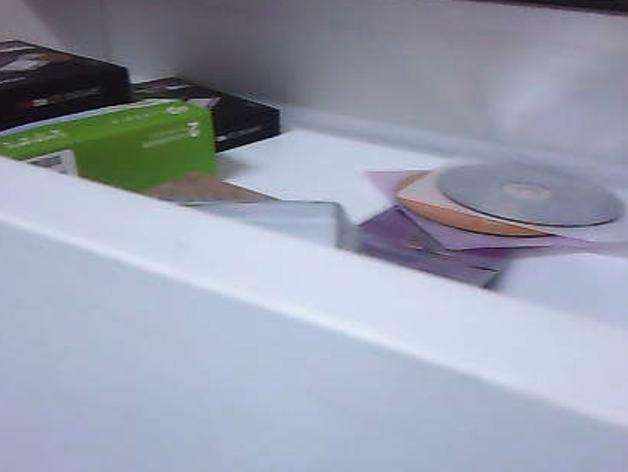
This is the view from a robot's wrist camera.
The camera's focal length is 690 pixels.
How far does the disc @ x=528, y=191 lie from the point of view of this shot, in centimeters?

42.9

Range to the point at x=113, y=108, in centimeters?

44.2

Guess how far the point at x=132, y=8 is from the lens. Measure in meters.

0.606

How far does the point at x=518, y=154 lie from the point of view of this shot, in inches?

18.9

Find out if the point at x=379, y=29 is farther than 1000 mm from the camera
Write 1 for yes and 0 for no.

0

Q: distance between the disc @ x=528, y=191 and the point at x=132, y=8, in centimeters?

37.6

